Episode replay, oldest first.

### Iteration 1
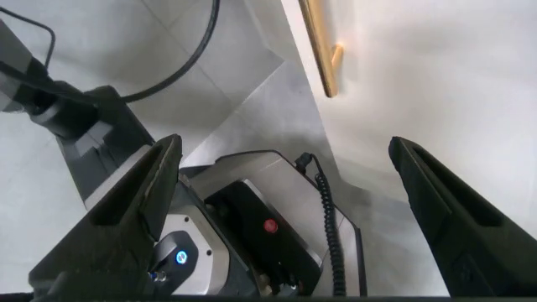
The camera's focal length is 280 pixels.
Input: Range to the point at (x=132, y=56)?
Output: In this image, the depth of the point at (x=132, y=56) is roughly 25 in.
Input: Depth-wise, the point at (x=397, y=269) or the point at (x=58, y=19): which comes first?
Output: Of the point at (x=397, y=269) and the point at (x=58, y=19), the one in front from the camera's view is the point at (x=58, y=19).
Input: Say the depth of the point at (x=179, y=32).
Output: From where the picture was taken, the point at (x=179, y=32) is about 26 in away.
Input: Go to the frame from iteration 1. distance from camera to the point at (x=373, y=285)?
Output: The estimated depth of the point at (x=373, y=285) from the camera is 27 in.
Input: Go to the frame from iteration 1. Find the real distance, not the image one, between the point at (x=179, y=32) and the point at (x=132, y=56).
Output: The vector from the point at (x=179, y=32) to the point at (x=132, y=56) has a length of 5 in.

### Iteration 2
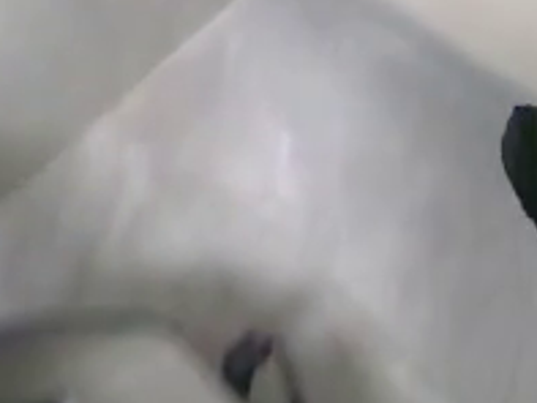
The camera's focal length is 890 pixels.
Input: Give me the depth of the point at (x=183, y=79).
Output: The point at (x=183, y=79) sits 42 in from the camera.
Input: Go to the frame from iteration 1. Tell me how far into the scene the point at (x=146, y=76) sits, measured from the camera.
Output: The point at (x=146, y=76) lies at roughly 27 in from the camera.
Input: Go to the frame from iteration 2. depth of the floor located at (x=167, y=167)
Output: The depth at the floor located at (x=167, y=167) is 40 in.
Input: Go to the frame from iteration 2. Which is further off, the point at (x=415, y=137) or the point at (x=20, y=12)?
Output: Between the point at (x=20, y=12) and the point at (x=415, y=137), the one that lies farther from the camera is the point at (x=415, y=137).
